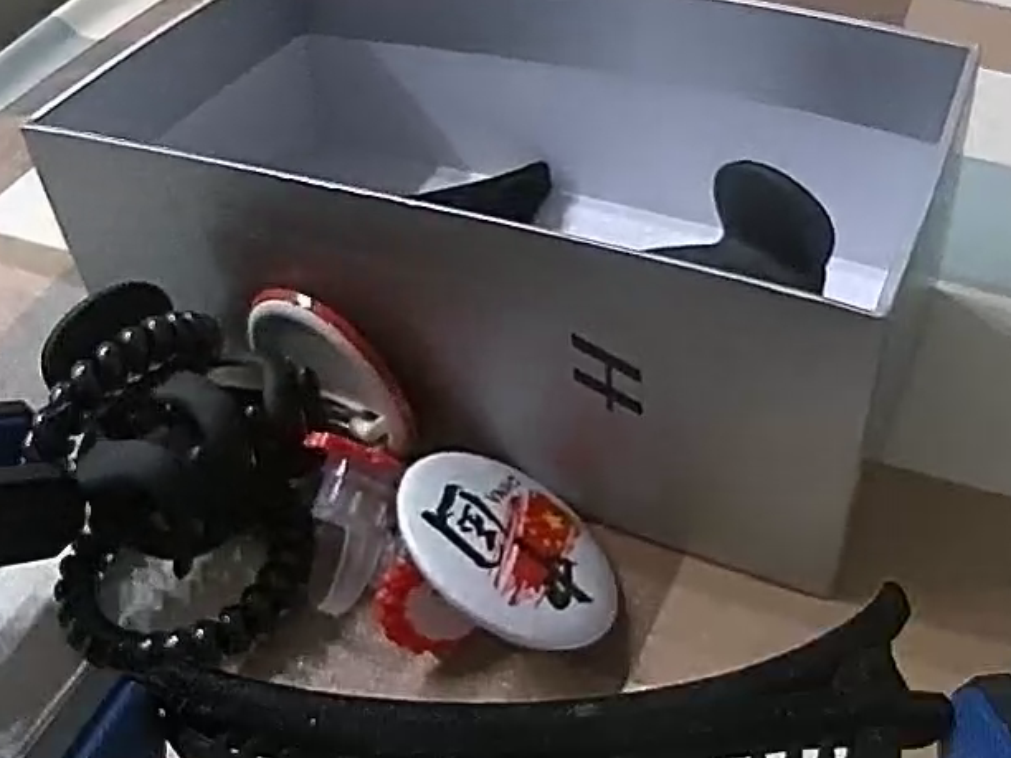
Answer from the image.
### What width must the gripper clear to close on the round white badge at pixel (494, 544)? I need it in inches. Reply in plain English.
The estimated width of the round white badge at pixel (494, 544) is 1.7 in.

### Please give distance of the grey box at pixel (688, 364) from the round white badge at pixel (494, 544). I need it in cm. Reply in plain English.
The grey box at pixel (688, 364) and the round white badge at pixel (494, 544) are 4.3 cm apart.

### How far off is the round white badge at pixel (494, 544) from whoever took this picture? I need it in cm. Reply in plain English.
The round white badge at pixel (494, 544) is at a depth of 16.5 cm.

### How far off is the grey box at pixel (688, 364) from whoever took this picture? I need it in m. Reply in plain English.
The estimated depth of the grey box at pixel (688, 364) from the camera is 0.157 m.

